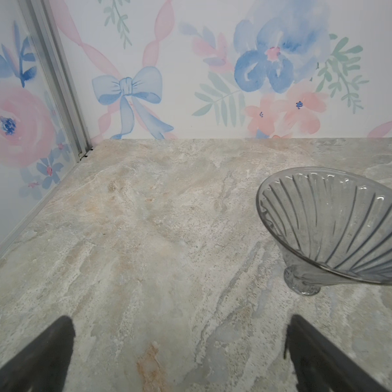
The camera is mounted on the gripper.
Operator: Measure the straight-line distance from the spot at (33, 36) to the spot at (323, 381). I need it in m. Reply in plain English.
Robot: The 3D distance between the spot at (33, 36) and the spot at (323, 381) comes to 0.531 m.
Operator: Need the camera-distance difference: the spot at (42, 86) minus the spot at (323, 381). I need it in m. Reply in plain English.
Robot: Relative to the camera, the spot at (42, 86) is deeper than the spot at (323, 381) by 0.315 m.
Operator: What's the distance to the spot at (300, 103) from the camera position (m)? Reply in plain English.
Robot: The distance between the lens and the spot at (300, 103) is 0.430 m.
